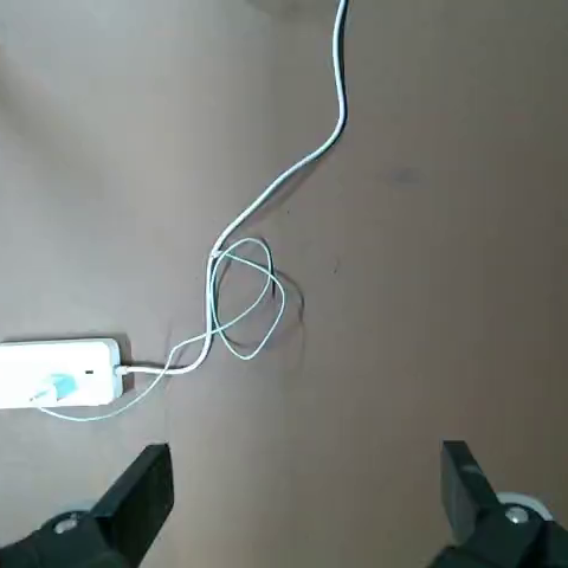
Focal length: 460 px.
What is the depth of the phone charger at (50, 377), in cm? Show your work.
Physical size ≈ 8.9 cm
Edges: (49, 341), (52, 406)
Size in pixels = sqrt((52 - 49)^2 + (406 - 341)^2) = 65 px
Distance = focal length * physical size / size in pixels = 460 * 8.9 / 65 = 63.0 cm
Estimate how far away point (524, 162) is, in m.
0.605
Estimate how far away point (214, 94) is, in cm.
60.9
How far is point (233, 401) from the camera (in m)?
0.647
